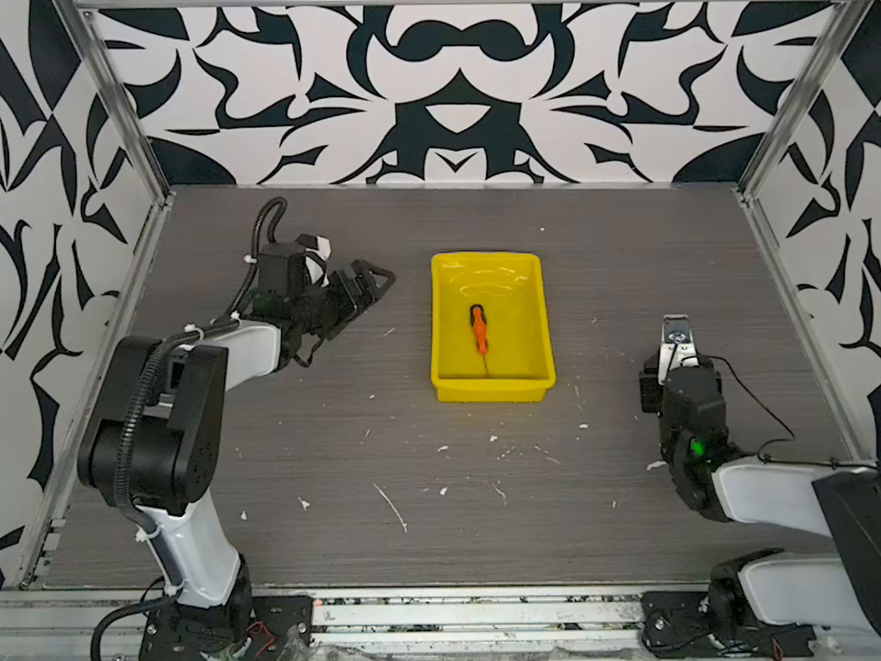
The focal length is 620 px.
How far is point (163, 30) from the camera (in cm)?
102.3
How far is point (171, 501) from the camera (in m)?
0.496
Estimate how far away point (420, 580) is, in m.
0.787
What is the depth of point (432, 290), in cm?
98.9
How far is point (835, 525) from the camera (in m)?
0.481
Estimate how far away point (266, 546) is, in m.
0.824
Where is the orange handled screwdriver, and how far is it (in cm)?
(477, 312), 102.4 cm
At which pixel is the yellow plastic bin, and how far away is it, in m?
(510, 287), 1.081 m
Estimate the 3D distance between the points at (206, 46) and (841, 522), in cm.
105.0
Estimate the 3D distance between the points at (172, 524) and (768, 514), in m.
0.549
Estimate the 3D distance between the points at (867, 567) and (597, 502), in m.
0.426
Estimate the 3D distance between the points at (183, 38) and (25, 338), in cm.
52.3
